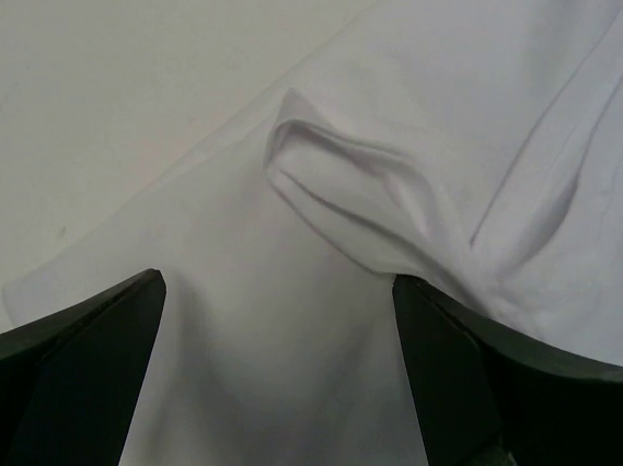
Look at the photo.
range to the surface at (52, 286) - 19.8cm
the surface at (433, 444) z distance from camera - 11.1cm
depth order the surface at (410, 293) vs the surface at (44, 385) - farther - the surface at (410, 293)
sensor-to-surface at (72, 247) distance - 19.8cm
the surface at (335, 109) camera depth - 17.9cm
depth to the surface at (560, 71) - 16.3cm
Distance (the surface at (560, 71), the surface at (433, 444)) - 14.1cm
